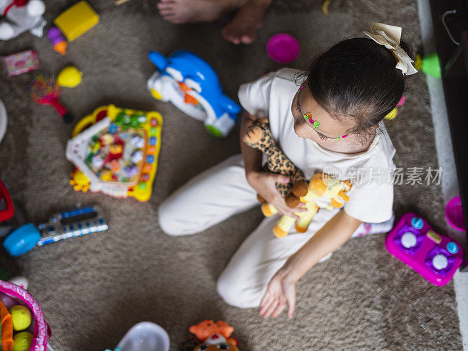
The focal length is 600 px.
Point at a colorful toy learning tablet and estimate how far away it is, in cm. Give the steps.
Pixel: (116, 152)
Opposite edges: (73, 185), (161, 116)
Apparent size = √((161 - 73)² + (185 - 116)²) = 112 px
Actual size ≈ 26.8 cm
Depth = focal length × actual size / apparent size = 600 × 26.8 / 112 = 143.6 cm
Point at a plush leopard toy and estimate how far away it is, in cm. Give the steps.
Pixel: (277, 165)
Opposite edges: (256, 121), (286, 234)
Apparent size = √((286 - 256)² + (234 - 121)²) = 117 px
Actual size ≈ 22.6 cm
Depth = focal length × actual size / apparent size = 600 × 22.6 / 117 = 115.9 cm
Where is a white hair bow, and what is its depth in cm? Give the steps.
Pixel: (392, 45)
Opposite edges: (374, 22), (414, 73)
Apparent size = √((414 - 374)² + (73 - 22)²) = 65 px
Actual size ≈ 10.2 cm
Depth = focal length × actual size / apparent size = 600 × 10.2 / 65 = 94.2 cm
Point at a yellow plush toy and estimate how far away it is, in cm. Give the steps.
Pixel: (309, 199)
Opposite edges: (273, 230), (347, 181)
Apparent size = √((347 - 273)² + (230 - 181)²) = 89 px
Actual size ≈ 16.5 cm
Depth = focal length × actual size / apparent size = 600 × 16.5 / 89 = 111.2 cm
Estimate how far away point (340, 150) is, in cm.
108.5
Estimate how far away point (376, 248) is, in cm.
139.5
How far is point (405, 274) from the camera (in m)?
1.375
